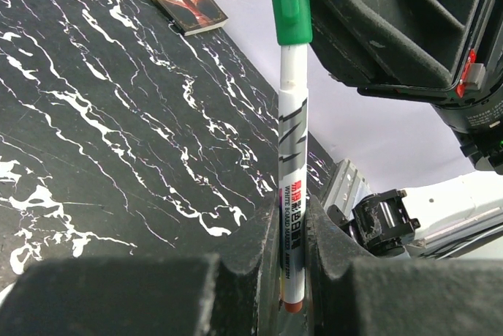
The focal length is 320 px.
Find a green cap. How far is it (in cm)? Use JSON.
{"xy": [299, 28], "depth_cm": 9.2}
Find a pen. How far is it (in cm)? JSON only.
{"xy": [295, 189], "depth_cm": 11.4}
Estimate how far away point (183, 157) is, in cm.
39.7
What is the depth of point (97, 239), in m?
0.276
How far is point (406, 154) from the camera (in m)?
0.710
